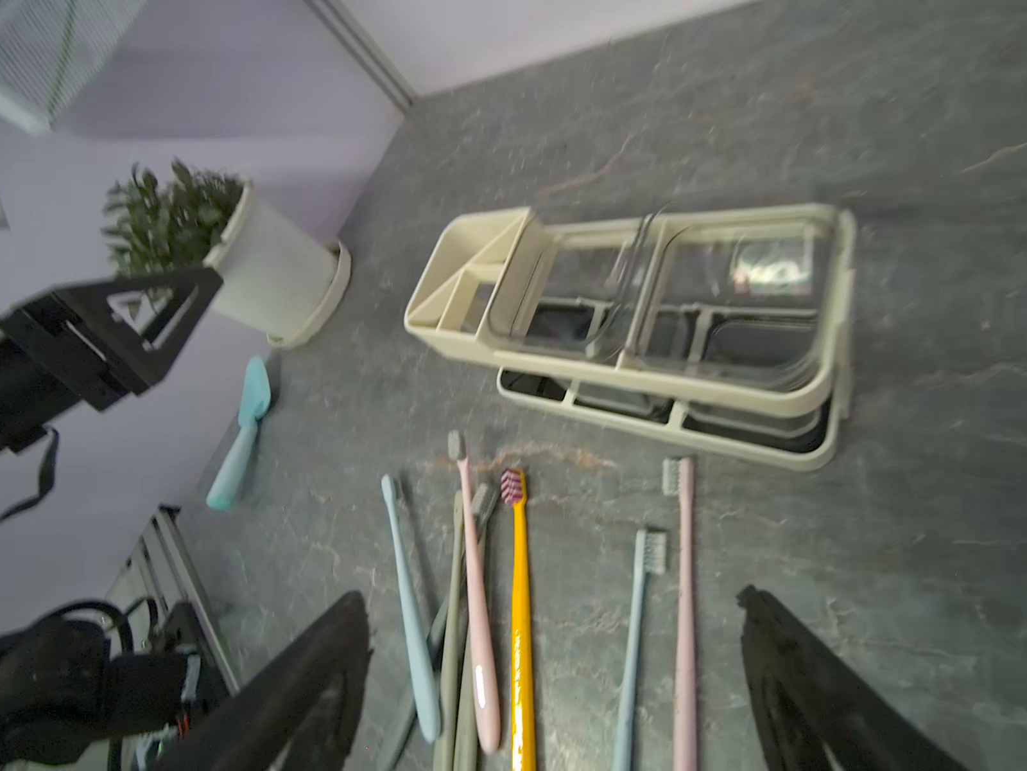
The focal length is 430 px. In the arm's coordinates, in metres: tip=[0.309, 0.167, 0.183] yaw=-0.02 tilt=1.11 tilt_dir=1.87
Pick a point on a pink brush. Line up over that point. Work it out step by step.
Pink brush: pixel (679, 467)
Where the gripper would land: (729, 645)
Gap right in the picture ~ -0.009 m
Gap up in the picture ~ 0.084 m
Picture right, in the arm's axes = (cos(yaw), sin(yaw)) = (cos(-0.02), sin(-0.02)) = (1.000, -0.020)
Picture up, in the arm's axes = (-sin(yaw), cos(yaw)) = (0.020, 1.000)
Move = gap right * picture right + gap up * picture up = -0.009 * (1.000, -0.020) + 0.084 * (0.020, 1.000) = (-0.007, 0.084) m
Target = tip + move = (0.309, 0.167) + (-0.007, 0.084) = (0.302, 0.251) m
Length of the move = sqrt((-0.007)**2 + 0.084**2) = 0.084 m
Lined up before moving (within 0.02 m)? 0.084 >= 0.02, so no
